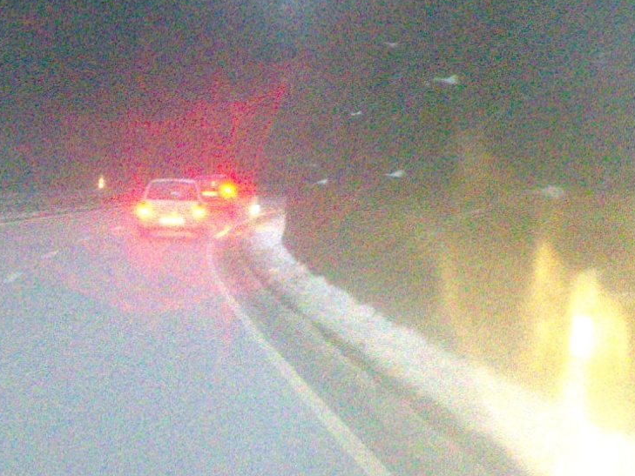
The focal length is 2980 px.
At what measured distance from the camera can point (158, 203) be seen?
6782 centimetres

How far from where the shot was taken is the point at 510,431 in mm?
17392

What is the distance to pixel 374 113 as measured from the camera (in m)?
44.1

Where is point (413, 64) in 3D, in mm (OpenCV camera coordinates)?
(1379, -2481, 43025)

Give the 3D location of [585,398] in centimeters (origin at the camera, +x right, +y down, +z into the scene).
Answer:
(132, 78, 1474)

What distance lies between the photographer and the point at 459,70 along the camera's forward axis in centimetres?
3390

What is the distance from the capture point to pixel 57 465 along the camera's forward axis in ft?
52.2

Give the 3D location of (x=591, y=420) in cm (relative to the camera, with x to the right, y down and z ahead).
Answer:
(135, 89, 1474)

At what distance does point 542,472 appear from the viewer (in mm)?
14942

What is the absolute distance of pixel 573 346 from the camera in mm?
14777

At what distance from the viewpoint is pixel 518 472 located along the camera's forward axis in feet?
50.9

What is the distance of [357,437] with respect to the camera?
18090mm
